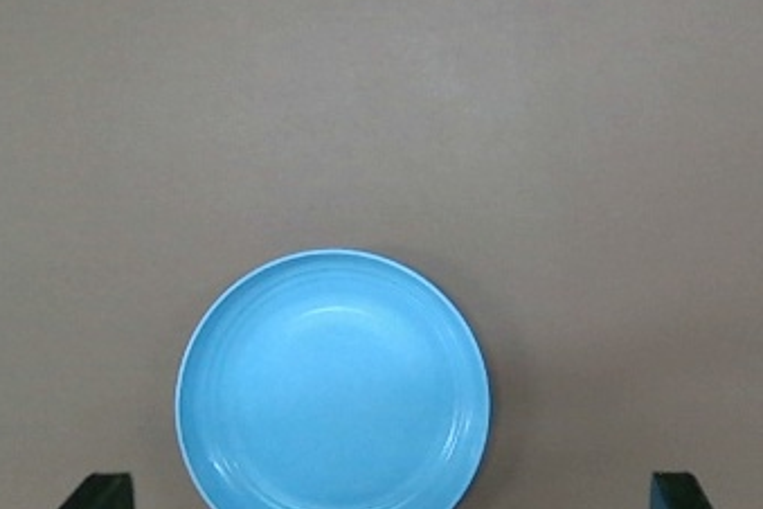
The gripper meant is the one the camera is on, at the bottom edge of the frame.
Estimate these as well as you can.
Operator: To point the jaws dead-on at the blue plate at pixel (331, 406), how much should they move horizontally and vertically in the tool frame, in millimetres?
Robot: Move the gripper 67 mm to the left and 132 mm down.
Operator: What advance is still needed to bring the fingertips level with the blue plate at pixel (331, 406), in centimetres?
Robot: About 39.2 cm along the axis.
